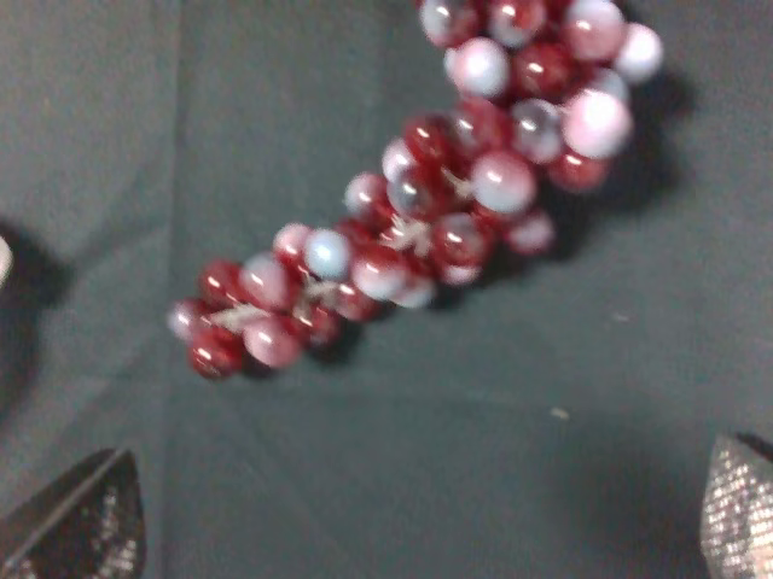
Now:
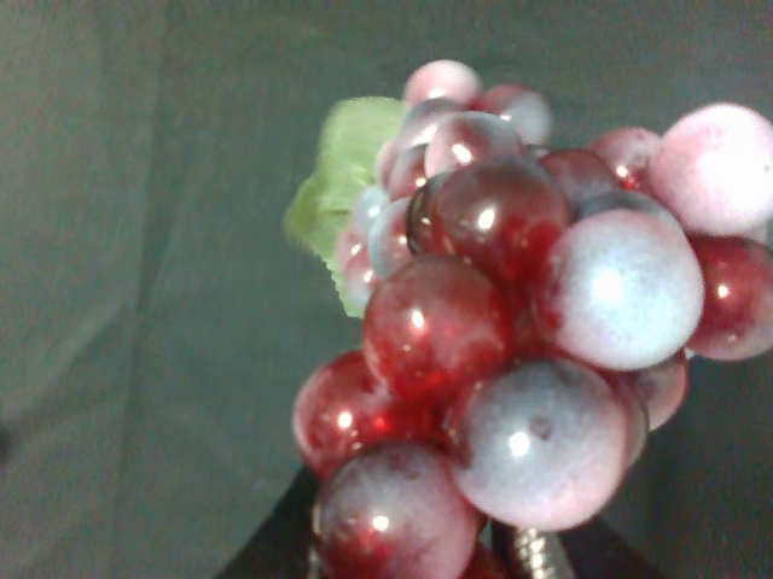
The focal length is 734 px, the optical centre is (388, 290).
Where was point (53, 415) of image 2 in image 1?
[109, 244]
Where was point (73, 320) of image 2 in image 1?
[121, 155]
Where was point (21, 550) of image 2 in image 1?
[85, 371]
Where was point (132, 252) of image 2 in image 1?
[169, 89]
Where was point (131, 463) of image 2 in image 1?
[178, 287]
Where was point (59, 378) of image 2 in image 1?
[112, 210]
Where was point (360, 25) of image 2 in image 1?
out of view
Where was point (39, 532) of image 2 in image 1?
[101, 353]
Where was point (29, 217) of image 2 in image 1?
[79, 63]
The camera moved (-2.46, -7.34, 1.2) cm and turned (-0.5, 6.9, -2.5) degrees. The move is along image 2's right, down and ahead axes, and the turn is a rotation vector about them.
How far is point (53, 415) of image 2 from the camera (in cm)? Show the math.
Same point in image 1: (109, 244)
Lens distortion: small
With the camera's turn undone = (109, 244) rotated by (0.5, -6.9, 2.5) degrees = (5, 220)
Disparity in y = 220 - 415 = -195 px
Pixels from centre = 220 - 290 = -70 px
Depth = (focal length * move down - pixels from centre * move ahead) / disparity = (734 * (-7.34) - (-70) * 1.2) / (-195) = (-5387.56 - (-84)) / (-195) = -5303.56 / (-195) = 27.2 cm
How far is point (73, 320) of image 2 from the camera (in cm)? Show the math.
Same point in image 1: (121, 155)
Lens distortion: small
With the camera's turn undone = (121, 155) rotated by (0.5, -6.9, 2.5) degrees = (22, 127)
Disparity in y = 127 - 320 = -193 px
Pixels from centre = 127 - 290 = -163 px
Depth = (focal length * move down - pixels from centre * move ahead) / disparity = (734 * (-7.34) - (-163) * 1.2) / (-193) = (-5387.56 - (-195.6)) / (-193) = -5191.96 / (-193) = 26.9 cm
